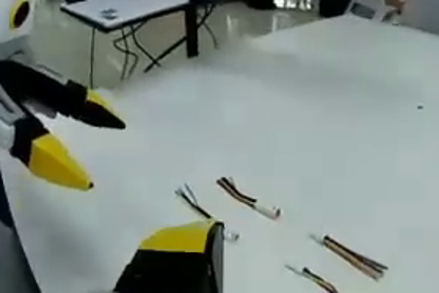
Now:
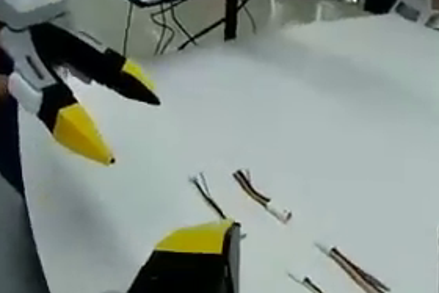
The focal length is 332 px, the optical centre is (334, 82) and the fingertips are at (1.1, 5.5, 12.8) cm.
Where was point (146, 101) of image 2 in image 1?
[113, 126]
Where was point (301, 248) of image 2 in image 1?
[295, 241]
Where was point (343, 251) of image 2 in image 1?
[335, 238]
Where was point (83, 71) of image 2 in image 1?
[48, 105]
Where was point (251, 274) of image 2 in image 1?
[249, 272]
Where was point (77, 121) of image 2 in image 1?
[52, 150]
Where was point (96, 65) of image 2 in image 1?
[60, 97]
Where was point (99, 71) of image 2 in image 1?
[64, 103]
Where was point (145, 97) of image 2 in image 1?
[111, 124]
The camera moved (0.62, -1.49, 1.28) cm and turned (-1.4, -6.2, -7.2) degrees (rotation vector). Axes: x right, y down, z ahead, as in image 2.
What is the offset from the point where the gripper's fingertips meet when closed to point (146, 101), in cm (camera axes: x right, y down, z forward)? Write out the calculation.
Match in image 1: (113, 126)
Lens distortion: too large to triangulate
Estimated depth ~ 26.6 cm
Right of the camera ~ -17.0 cm
Down from the camera ~ 1.7 cm
From the fingertips = (right, down, depth) - fingertips = (-17.0, 1.7, 26.6) - (1.1, 5.5, 12.8) = (-18.1, -3.8, 13.8) cm
Between the fingers? no
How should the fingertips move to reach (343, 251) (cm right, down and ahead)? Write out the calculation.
Match in image 1: (335, 238)
Lens distortion: too large to triangulate
Estimated depth ~ 29.0 cm
Right of the camera ~ 0.9 cm
Down from the camera ~ 16.3 cm
From the fingertips = (right, down, depth) - fingertips = (0.9, 16.3, 29.0) - (1.1, 5.5, 12.8) = (-0.2, 10.8, 16.2) cm
Between the fingers? no
